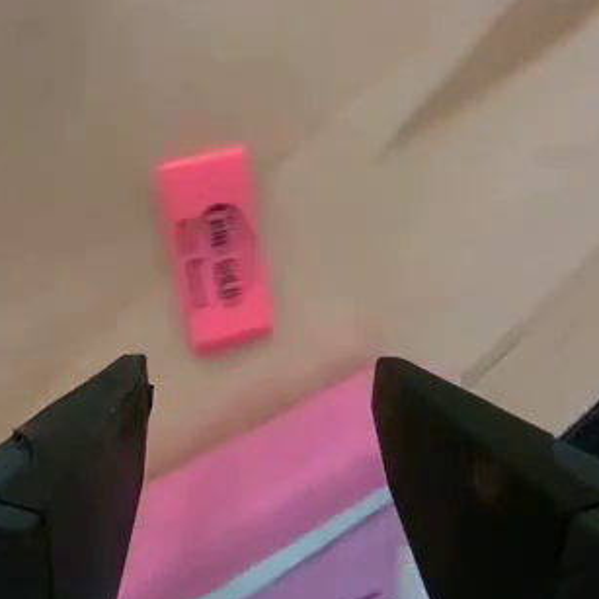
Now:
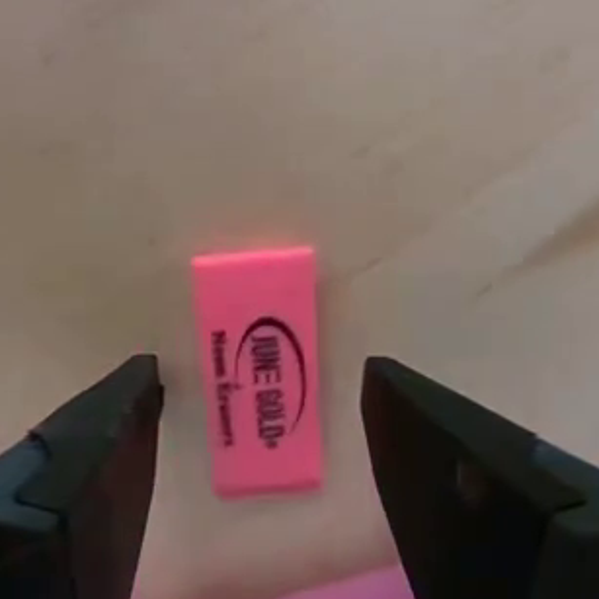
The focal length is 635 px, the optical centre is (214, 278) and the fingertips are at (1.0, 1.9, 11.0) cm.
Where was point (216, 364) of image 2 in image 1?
[181, 246]
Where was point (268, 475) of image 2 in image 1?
[231, 327]
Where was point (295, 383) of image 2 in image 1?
[245, 251]
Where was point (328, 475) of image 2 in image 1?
[277, 322]
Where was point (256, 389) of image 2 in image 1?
[215, 260]
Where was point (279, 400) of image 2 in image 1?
[234, 267]
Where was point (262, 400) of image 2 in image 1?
[220, 269]
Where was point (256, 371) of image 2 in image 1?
[213, 247]
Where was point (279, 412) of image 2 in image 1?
[235, 276]
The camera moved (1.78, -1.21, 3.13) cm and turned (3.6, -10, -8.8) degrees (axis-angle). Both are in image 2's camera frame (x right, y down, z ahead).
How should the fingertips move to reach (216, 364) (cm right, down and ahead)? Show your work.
Match in image 1: (181, 246)
Lens distortion: small
Without the rotation = (181, 246) rotated by (-3.6, 10, 8.8) degrees = (294, 290)
Parallax in x = 294 − 216 = 78 px
Pixels from centre = 294 − 214 = 80 px
Depth = (focal length × move right − pixels from centre × move ahead) / parallax = (635 × 1.78 − 80 × 3.13) / 78 = (1130.3 − 250.4) / 78 = 879.9 / 78 = 11.3 cm
Right of the camera = (x − centre x) × depth / focal length = (216 − 214) × 11.3 / 635 = 0.0 cm
Down from the camera = (y − centre y) × depth / focal length = (364 − 278) × 11.3 / 635 = 1.5 cm
From the fingertips = (right, down, depth) − fingertips = (0.0, 1.5, 11.3) − (1.0, 1.9, 11.0) = (-1.0, -0.4, 0.3) cm
Is that point where the fingertips would close? yes
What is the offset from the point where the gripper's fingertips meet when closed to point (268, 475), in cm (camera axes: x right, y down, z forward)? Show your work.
Match in image 1: (231, 327)
Lens distortion: small
Without the rotation = (231, 327) rotated by (-3.6, 10, 8.8) degrees = (333, 379)
Parallax in y = 379 − 475 = -96 px
Pixels from centre = 379 − 278 = 101 px
Depth = (focal length × move down − pixels from centre × move ahead) / parallax = (635 × (-1.21) − 101 × 3.13) / (-96) = (-768.35 − 316.13) / (-96) = -1084.48 / (-96) = 11.3 cm
Right of the camera = (x − centre x) × depth / focal length = (268 − 214) × 11.3 / 635 = 1.0 cm
Down from the camera = (y − centre y) × depth / focal length = (475 − 278) × 11.3 / 635 = 3.5 cm
From the fingertips = (right, down, depth) − fingertips = (1.0, 3.5, 11.3) − (1.0, 1.9, 11.0) = (0.0, 1.6, 0.3) cm
Is that point where the fingertips would close? maybe
